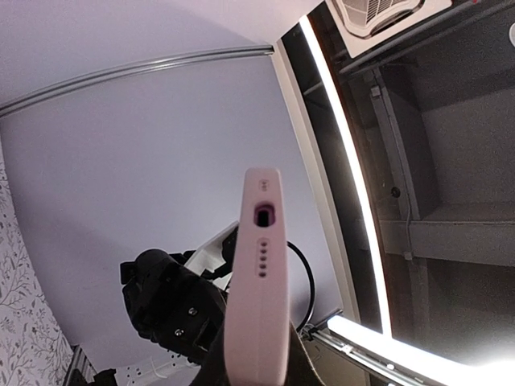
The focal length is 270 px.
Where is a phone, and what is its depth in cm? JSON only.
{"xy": [256, 329], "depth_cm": 5.6}
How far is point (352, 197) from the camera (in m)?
2.770
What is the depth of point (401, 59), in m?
2.138
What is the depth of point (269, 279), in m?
0.066
